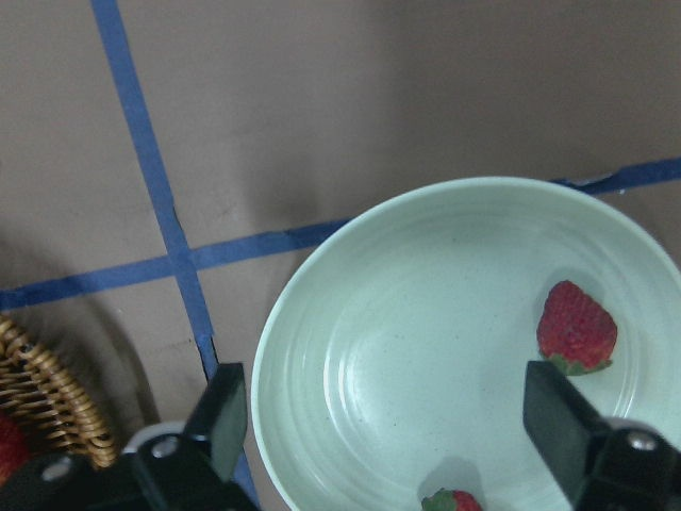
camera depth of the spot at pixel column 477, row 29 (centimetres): 19.7
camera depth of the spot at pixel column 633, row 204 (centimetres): 21.7
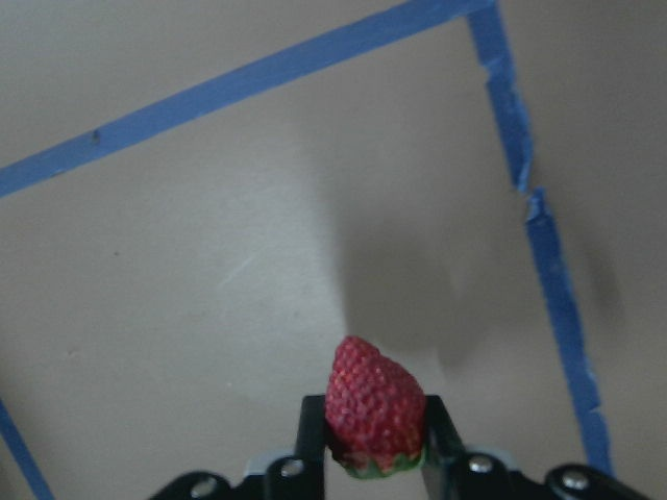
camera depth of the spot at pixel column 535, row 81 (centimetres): 14.9
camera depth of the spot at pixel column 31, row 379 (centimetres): 20.5
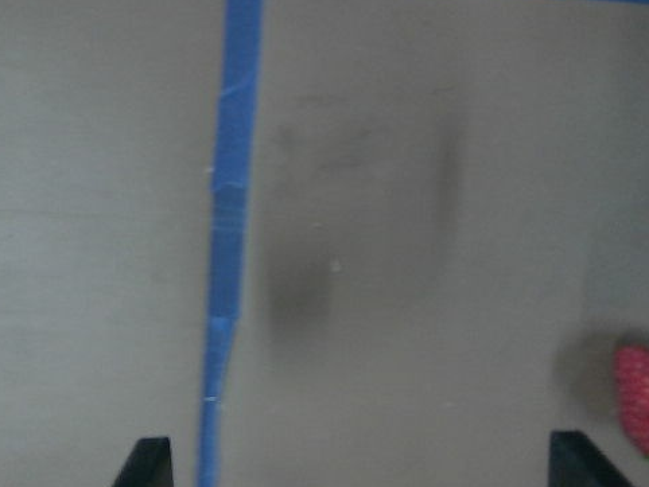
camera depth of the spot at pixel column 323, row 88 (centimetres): 17.1
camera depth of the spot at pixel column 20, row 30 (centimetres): 16.0
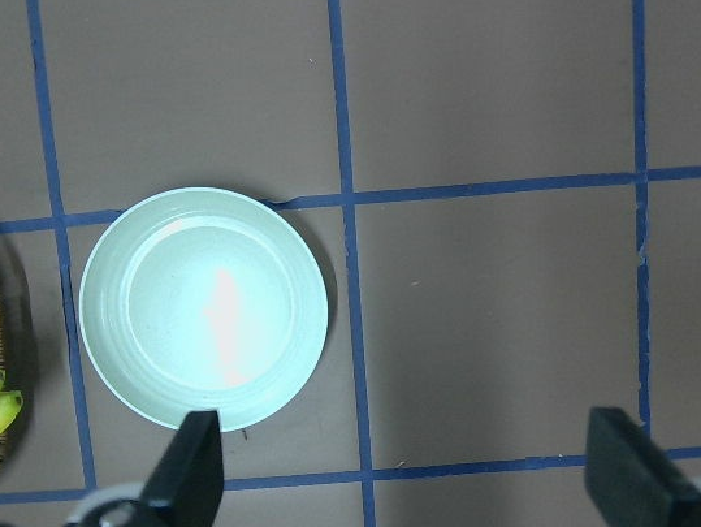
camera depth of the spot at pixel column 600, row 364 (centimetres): 50.5
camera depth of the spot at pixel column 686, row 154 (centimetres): 48.8
